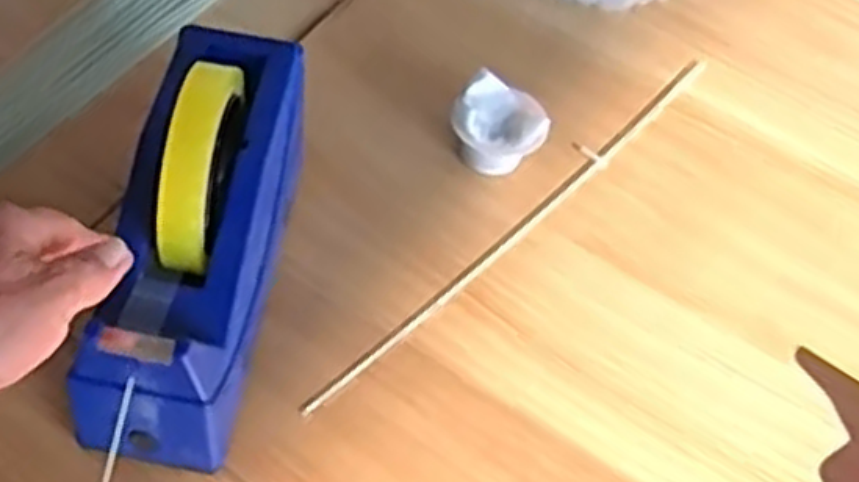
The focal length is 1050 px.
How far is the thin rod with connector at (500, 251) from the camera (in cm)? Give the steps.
Endpoints: (305, 418), (704, 62)
True size: about 30.2 cm
Apparent size = sqrt((704 - 305)^2 + (418 - 62)^2) = 535 px
Depth = focal length * true size / apparent size = 1050 * 30.2 / 535 = 59.3 cm
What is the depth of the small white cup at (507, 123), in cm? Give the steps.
Endpoints: (462, 89), (536, 150)
True size: about 5.6 cm
Apparent size = sqrt((536 - 462)^2 + (150 - 89)^2) = 96 px
Depth = focal length * true size / apparent size = 1050 * 5.6 / 96 = 61.2 cm
